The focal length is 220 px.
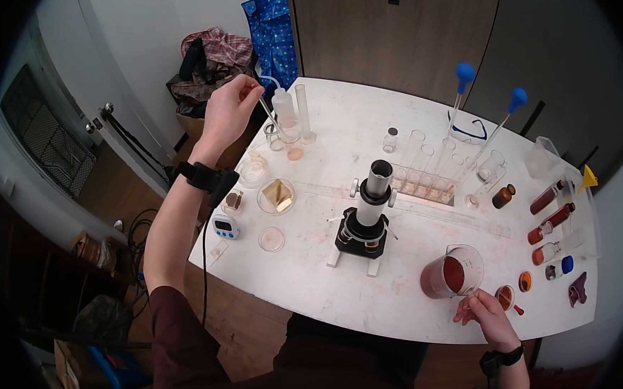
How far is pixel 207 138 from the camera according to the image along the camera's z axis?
30.3cm

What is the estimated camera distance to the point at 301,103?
537 millimetres

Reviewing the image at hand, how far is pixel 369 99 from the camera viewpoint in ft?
2.352

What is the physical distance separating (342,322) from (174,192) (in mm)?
391

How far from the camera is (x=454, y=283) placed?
345 mm

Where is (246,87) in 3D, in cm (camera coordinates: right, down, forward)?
(-12.2, -19.7, 35.8)

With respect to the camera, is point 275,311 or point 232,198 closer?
point 232,198

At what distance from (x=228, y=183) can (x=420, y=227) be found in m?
0.429

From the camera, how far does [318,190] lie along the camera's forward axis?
0.550 metres

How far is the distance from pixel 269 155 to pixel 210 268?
353 mm

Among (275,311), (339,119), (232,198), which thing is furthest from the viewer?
(275,311)

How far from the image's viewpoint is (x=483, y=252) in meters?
0.418

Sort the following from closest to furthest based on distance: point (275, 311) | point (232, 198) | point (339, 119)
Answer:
point (232, 198) → point (339, 119) → point (275, 311)

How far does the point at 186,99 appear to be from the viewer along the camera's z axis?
1154 millimetres

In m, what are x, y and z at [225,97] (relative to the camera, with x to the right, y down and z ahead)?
(-0.139, -0.155, 0.306)

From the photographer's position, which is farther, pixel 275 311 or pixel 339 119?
pixel 275 311

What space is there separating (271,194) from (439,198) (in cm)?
43.1

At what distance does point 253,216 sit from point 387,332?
1.349 feet

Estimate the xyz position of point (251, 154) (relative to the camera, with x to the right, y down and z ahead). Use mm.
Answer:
(-179, -118, 631)

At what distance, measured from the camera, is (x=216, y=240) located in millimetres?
498

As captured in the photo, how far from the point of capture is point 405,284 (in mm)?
415

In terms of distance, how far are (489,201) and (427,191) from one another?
0.722 feet
